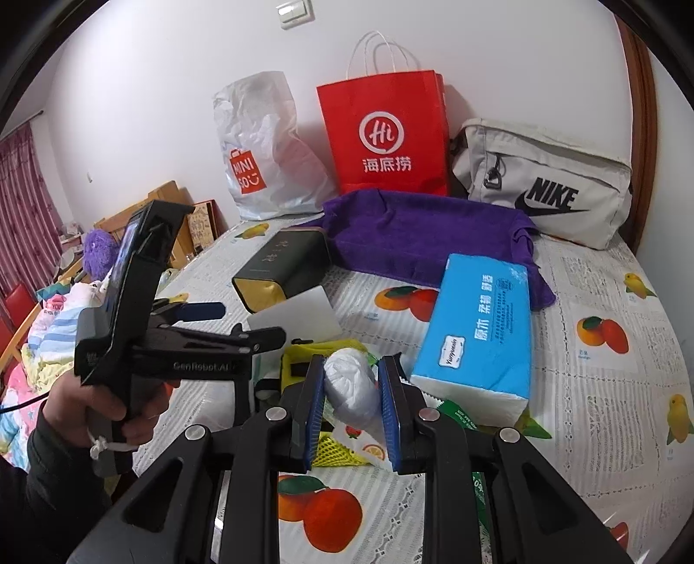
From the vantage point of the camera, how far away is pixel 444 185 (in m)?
0.461

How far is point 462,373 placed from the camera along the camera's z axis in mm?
164

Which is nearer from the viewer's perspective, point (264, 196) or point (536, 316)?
point (536, 316)

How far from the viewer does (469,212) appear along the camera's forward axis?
0.425m

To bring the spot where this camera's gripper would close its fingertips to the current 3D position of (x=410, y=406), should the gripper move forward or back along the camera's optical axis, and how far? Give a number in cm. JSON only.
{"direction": "back", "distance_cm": 4.9}

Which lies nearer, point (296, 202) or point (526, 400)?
point (526, 400)

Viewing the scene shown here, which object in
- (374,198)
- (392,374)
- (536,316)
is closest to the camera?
(392,374)

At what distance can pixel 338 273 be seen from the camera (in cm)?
37.4

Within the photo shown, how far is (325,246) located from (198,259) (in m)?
0.331

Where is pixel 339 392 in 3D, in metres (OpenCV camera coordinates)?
(-0.005, 0.037, 0.097)

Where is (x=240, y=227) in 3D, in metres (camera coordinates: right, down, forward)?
(-0.270, -0.161, 0.587)

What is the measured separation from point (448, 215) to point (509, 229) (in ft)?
0.381

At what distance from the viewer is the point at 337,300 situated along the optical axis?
33.2cm

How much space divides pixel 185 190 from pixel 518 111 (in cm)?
111.6

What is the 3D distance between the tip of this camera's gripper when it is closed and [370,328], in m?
0.160

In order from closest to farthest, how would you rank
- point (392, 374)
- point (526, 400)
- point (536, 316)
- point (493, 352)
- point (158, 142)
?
point (392, 374), point (526, 400), point (493, 352), point (536, 316), point (158, 142)

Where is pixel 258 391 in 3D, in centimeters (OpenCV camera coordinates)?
(-8.3, 8.5, 21.5)

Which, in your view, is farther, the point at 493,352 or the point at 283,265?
the point at 283,265

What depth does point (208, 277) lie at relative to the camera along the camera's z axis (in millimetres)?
437

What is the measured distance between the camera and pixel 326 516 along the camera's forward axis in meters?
0.145

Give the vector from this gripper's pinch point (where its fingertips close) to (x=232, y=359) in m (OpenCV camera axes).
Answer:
(-0.072, 0.002, 0.015)

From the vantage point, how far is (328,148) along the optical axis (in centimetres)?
59.3

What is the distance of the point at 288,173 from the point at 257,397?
43.0 centimetres

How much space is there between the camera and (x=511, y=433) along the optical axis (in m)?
0.060

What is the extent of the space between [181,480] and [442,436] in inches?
2.70

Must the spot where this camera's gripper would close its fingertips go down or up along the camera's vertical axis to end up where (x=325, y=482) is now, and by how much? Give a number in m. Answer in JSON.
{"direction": "down", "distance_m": 0.107}

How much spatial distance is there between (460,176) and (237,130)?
17.66 inches
